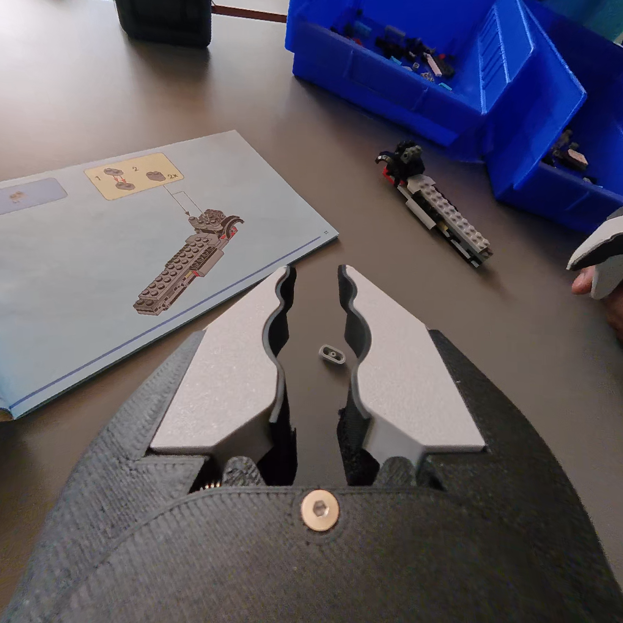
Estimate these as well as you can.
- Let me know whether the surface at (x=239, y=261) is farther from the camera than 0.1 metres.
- yes
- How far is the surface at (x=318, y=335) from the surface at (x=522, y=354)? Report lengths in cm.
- about 16 centimetres
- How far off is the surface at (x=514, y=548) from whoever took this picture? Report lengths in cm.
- about 5 centimetres
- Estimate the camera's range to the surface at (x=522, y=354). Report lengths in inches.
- about 9 inches
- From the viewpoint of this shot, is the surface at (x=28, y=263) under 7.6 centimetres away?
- no
